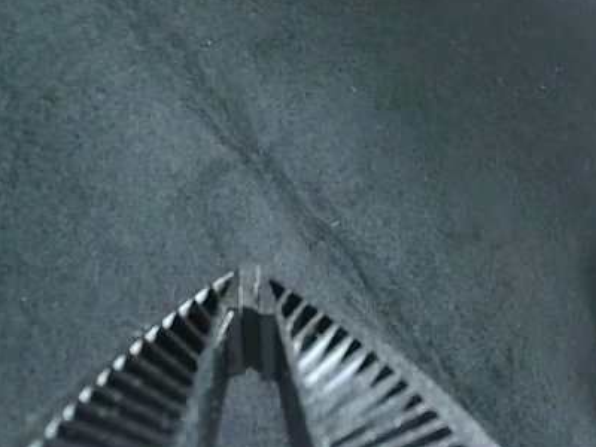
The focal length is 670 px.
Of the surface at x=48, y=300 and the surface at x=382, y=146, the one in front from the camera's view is the surface at x=48, y=300.
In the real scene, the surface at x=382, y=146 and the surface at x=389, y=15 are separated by 0.089 meters, point to point.
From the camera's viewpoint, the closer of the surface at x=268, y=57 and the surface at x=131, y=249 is the surface at x=131, y=249.
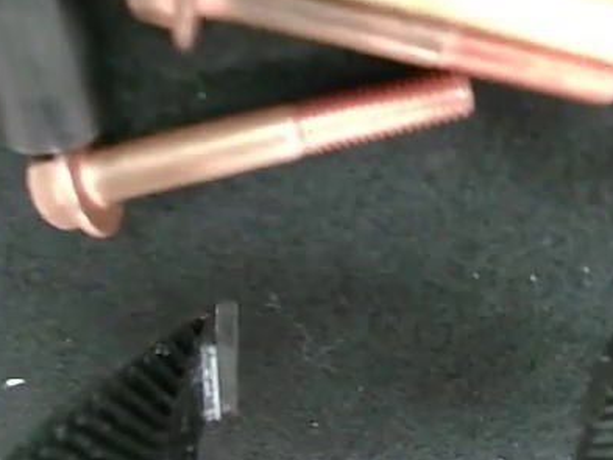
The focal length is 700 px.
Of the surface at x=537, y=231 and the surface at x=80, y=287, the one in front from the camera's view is the surface at x=537, y=231.
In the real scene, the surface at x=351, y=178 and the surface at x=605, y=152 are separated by 0.044 meters, point to point.
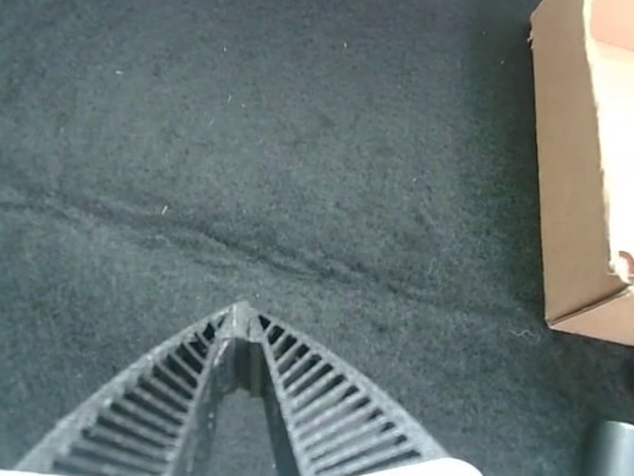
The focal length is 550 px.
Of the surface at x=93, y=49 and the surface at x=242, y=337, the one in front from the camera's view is the surface at x=242, y=337.
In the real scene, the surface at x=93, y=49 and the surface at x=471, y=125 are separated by 0.210 meters, point to point.
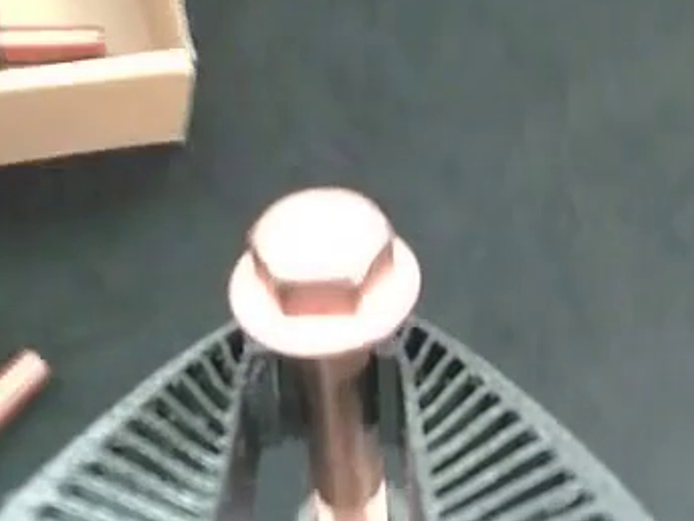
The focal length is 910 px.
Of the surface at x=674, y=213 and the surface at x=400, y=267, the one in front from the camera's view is the surface at x=400, y=267.
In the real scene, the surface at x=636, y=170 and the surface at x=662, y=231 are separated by 0.022 meters, point to point.
